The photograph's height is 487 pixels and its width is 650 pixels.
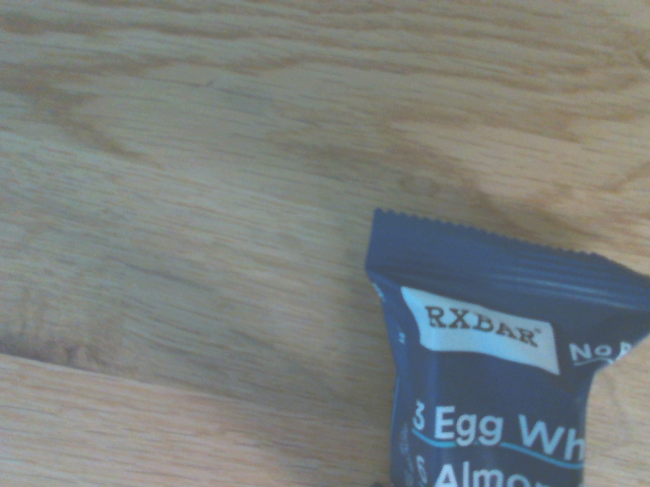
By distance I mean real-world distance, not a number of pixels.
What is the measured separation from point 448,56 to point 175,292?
83 mm

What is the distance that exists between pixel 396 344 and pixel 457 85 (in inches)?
2.37

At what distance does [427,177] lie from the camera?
14.3cm

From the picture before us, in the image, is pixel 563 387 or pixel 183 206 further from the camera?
pixel 183 206

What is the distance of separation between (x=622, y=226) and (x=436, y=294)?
2.02 inches

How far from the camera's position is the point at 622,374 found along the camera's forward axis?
0.478ft

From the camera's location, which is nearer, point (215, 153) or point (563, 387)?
point (563, 387)

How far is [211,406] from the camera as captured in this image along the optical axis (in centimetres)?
14.5

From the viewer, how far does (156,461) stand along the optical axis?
145 mm

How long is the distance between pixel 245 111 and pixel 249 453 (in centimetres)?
8.0

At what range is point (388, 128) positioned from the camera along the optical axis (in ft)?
0.465

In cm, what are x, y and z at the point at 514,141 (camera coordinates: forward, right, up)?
(14.2, 4.3, 2.2)

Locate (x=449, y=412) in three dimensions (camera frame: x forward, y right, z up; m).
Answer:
(0.118, 0.023, -0.033)

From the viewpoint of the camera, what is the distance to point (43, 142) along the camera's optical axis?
0.141 m

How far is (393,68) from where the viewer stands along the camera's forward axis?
14.1 centimetres

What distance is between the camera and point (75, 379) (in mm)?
144

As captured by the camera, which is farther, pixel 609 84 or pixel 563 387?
pixel 609 84

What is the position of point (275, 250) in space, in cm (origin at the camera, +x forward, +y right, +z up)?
(14.3, -1.2, -0.3)

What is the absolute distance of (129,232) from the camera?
0.468ft

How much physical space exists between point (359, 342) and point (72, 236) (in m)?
0.071

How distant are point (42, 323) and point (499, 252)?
0.341 ft
